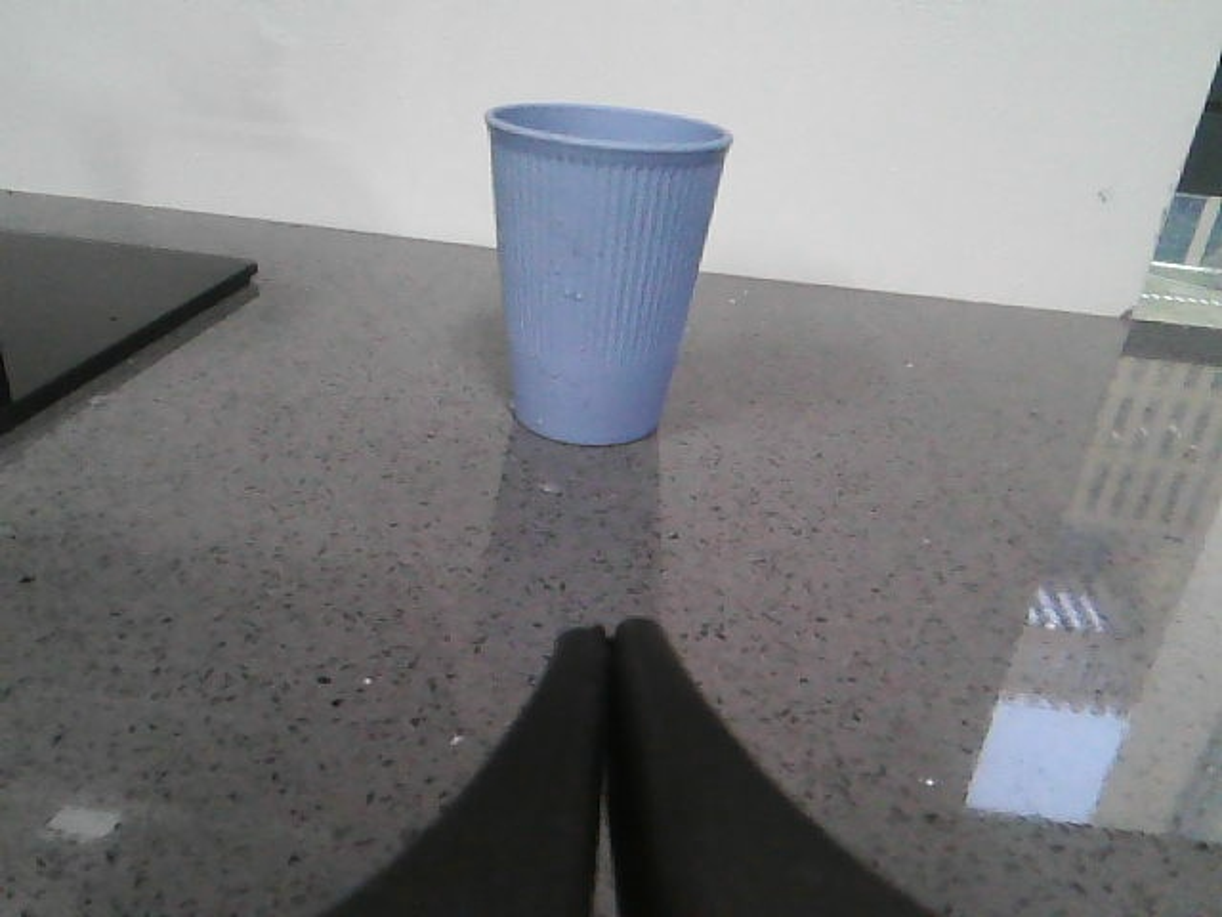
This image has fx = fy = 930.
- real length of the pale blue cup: 0.126 metres.
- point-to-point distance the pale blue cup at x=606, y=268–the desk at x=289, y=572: 0.130 metres.
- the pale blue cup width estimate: 0.066 metres.
